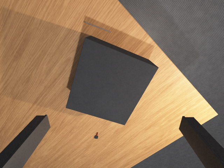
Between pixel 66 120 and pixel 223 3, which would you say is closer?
pixel 66 120

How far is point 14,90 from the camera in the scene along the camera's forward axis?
0.460m

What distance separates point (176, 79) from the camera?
446 mm

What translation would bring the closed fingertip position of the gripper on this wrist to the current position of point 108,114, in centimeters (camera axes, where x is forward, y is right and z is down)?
(30.7, -1.3, 7.3)

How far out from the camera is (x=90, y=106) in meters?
0.380

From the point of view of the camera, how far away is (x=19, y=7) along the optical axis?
0.342 metres

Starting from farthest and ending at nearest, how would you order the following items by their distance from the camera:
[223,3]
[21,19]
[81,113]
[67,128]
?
[223,3]
[67,128]
[81,113]
[21,19]

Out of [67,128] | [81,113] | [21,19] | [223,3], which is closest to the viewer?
[21,19]

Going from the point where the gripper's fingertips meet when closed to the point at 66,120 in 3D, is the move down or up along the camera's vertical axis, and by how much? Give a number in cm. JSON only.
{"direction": "down", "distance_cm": 13.9}

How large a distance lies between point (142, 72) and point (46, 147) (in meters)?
0.627

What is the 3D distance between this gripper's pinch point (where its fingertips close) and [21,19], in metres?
0.447

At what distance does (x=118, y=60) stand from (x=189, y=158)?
2601mm

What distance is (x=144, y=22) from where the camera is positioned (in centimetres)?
112.8

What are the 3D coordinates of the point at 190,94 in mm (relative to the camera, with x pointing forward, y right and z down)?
(476, 322, 42)

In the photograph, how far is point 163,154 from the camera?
6.596 ft

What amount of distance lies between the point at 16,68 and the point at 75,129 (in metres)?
0.346

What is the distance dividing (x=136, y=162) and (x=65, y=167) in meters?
0.421

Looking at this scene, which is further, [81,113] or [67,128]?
[67,128]

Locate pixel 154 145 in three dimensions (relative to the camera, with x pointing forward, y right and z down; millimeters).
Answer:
(610, 225, 325)

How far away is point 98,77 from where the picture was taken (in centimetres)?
33.6

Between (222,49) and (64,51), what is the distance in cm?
161.3

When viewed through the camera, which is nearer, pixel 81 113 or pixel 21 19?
pixel 21 19

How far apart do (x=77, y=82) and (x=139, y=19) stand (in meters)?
1.055

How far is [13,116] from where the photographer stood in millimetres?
517

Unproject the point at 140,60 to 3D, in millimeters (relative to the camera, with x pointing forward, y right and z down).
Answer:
(316, 77, -63)

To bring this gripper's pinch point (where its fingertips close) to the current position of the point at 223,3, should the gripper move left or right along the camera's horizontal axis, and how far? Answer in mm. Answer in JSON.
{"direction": "right", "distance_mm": 1024}

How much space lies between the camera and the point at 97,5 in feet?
1.118
